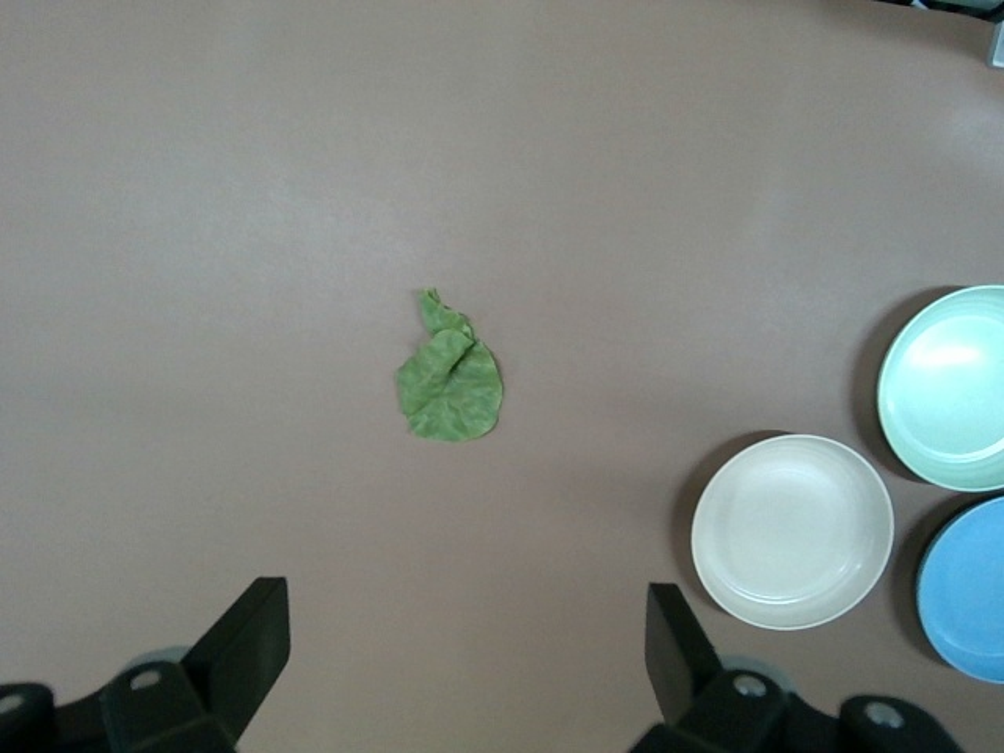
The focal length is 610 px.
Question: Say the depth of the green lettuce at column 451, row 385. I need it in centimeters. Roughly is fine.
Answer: approx. 59 centimeters

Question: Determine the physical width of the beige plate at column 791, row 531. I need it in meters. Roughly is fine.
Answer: approx. 0.20 meters

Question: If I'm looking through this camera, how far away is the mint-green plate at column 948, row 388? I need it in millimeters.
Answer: approx. 589 millimeters

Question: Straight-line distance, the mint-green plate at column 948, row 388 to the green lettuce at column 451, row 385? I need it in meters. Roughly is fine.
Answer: approx. 0.49 meters

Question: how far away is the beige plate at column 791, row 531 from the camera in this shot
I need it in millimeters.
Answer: approx. 608 millimeters

